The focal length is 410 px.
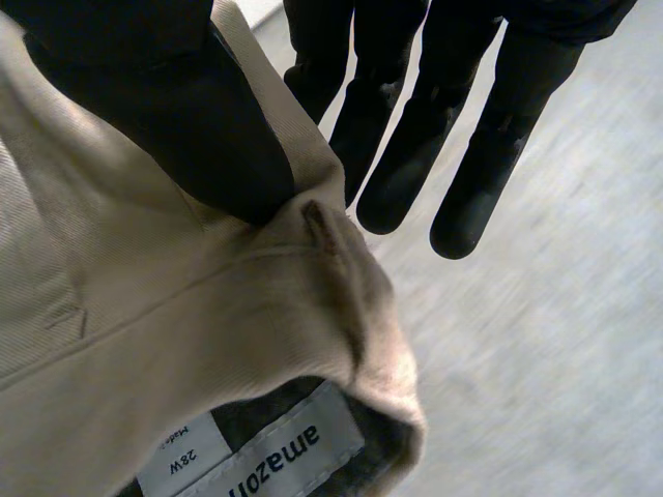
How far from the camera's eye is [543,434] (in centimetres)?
61.7

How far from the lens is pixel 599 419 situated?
610 mm

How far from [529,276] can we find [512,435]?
0.256 metres

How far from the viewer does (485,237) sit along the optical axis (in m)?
0.728

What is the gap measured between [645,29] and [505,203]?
470mm

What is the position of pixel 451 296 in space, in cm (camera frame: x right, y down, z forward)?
(21.3, 8.9, 70.7)

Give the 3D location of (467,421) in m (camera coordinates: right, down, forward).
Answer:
(0.221, 0.279, 0.641)

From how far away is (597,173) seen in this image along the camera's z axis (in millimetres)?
727

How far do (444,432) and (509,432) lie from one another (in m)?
0.097

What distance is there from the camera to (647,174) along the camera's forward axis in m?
0.710

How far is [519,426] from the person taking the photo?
626 mm

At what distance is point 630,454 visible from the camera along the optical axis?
59.0 centimetres

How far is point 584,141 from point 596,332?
352 mm

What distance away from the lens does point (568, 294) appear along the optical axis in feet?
2.209
